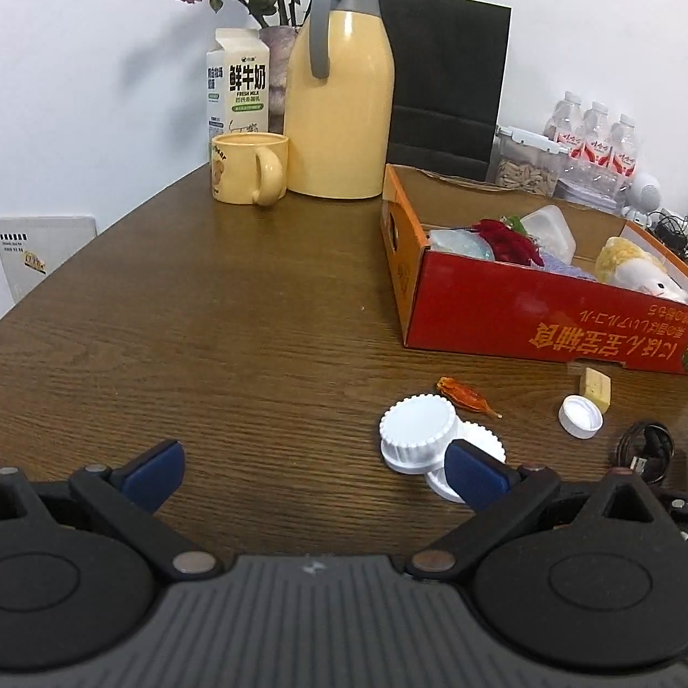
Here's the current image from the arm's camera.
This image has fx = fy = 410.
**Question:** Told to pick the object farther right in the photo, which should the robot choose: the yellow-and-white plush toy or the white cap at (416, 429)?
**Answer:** the yellow-and-white plush toy

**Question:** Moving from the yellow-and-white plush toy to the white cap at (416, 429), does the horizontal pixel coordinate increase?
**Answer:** no

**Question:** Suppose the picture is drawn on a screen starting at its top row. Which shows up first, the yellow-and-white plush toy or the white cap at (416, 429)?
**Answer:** the yellow-and-white plush toy

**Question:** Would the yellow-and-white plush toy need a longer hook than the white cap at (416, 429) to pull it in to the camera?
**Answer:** yes

